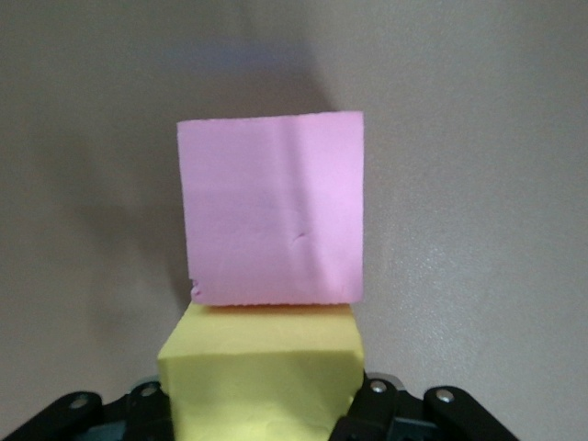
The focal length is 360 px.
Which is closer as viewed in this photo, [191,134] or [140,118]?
[191,134]

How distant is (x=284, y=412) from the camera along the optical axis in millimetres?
110

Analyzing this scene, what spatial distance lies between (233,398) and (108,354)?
125mm

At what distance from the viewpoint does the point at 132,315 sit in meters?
0.192

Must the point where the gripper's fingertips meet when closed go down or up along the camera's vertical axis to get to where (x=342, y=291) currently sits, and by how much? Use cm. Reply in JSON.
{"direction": "up", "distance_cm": 3.6}

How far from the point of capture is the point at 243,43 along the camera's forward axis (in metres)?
0.161

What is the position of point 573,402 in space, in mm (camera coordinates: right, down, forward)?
(146, 95, 186)

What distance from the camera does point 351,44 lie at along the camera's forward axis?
0.158m

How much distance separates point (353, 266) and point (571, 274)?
0.129 metres

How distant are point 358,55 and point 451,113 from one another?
1.97 inches

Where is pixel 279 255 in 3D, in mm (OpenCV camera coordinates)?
(-5, 11, 119)

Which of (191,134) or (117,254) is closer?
(191,134)

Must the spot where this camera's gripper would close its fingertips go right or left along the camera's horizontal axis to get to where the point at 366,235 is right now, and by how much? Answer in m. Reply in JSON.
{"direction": "right", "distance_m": 0.045}

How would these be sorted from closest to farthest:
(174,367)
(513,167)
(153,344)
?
(174,367), (513,167), (153,344)

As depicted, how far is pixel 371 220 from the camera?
17.4 cm

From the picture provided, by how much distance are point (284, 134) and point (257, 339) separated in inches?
2.55

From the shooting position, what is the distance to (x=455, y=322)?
0.182 metres

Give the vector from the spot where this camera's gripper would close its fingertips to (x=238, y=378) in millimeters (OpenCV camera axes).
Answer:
(-7, -13, -57)

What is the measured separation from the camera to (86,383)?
0.201 meters

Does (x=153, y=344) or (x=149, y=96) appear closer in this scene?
(x=149, y=96)

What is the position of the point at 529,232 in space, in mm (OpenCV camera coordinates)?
(113, 5, 171)

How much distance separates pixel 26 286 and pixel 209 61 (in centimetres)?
15.6

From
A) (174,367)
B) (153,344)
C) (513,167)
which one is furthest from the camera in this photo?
(153,344)

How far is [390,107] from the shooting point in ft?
0.535

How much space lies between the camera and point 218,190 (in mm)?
116

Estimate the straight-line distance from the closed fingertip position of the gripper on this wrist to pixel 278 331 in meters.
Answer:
0.055

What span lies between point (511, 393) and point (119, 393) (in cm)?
21.5
